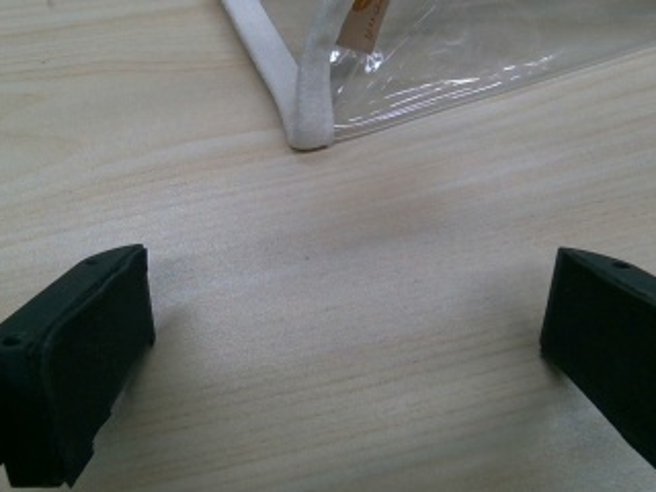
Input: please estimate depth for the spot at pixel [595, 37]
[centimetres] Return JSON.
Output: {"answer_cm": 14.9}
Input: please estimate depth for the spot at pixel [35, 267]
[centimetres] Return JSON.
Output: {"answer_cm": 10.8}
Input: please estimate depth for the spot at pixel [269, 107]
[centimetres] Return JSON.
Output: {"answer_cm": 13.2}
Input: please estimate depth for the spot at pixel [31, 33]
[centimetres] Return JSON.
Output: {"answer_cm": 14.3}
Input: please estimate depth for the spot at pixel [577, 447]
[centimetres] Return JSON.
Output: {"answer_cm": 9.6}
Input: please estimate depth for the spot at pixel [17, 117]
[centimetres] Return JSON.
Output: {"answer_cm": 12.8}
